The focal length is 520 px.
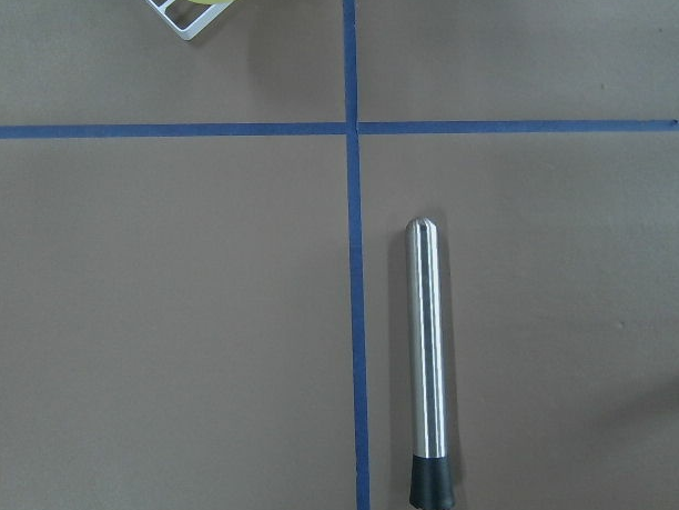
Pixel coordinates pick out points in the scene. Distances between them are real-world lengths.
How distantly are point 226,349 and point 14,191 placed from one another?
0.201m

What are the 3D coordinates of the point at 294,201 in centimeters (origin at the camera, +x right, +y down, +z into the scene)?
(-3.5, -4.1, 40.0)

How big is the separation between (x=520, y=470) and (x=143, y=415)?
0.286 m

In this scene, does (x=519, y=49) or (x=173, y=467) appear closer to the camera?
(x=173, y=467)

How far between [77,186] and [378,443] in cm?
30.1

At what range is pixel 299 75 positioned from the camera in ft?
1.340

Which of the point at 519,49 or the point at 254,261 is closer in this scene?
the point at 254,261

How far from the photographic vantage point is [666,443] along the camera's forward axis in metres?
0.399

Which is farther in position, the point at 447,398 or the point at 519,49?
the point at 519,49

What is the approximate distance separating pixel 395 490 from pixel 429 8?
37.8cm

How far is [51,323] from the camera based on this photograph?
15.07 inches

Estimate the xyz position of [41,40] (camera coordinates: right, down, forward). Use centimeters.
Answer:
(-23.3, -16.8, 40.0)

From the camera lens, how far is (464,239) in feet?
1.326

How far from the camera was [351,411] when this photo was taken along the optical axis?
0.388 meters

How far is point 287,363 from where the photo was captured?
38.9 cm

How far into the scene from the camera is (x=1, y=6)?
1.315 ft

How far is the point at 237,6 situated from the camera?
410 mm

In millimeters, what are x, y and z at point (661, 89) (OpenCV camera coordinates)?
(264, -136, 423)

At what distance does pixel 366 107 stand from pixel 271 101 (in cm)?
7.5

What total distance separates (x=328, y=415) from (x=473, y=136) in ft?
0.801

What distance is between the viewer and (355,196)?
0.403 meters
